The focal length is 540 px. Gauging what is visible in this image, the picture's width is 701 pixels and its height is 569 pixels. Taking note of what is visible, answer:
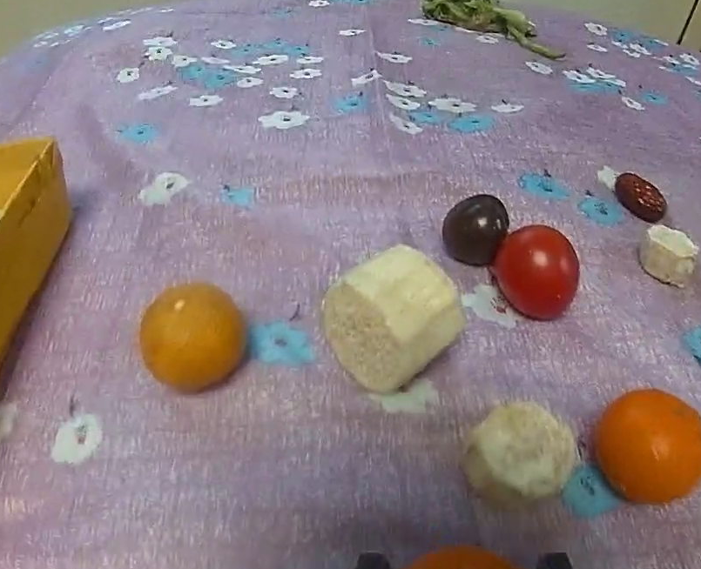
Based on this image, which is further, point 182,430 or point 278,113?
point 278,113

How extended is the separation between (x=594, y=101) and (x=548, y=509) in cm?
31.7

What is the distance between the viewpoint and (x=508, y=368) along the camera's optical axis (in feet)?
0.535

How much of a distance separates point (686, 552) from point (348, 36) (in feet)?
1.371

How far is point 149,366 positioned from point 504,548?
0.368ft

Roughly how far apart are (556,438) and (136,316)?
145mm

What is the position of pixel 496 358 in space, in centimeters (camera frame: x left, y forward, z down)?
(-4.7, 16.6, 2.3)

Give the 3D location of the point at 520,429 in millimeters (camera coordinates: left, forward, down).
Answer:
(-45, 132, 38)

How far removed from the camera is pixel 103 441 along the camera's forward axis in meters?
0.145

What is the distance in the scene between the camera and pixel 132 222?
0.221 meters

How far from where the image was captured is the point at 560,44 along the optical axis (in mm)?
459

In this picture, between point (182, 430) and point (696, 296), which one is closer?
point (182, 430)

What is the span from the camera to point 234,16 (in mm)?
461

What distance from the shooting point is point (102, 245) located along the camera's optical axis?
0.211 metres

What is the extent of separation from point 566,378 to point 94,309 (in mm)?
169

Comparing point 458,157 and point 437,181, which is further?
point 458,157

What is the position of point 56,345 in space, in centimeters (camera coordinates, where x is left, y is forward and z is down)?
(10.7, 17.2, 1.4)

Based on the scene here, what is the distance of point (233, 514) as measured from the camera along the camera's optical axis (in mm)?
128

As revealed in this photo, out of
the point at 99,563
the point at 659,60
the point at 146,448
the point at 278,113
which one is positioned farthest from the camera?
the point at 659,60

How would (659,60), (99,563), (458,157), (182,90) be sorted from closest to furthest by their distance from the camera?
(99,563) < (458,157) < (182,90) < (659,60)

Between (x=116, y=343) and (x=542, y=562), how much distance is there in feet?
0.489

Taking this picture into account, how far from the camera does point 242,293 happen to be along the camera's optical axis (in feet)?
0.611

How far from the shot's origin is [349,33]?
1.367 feet
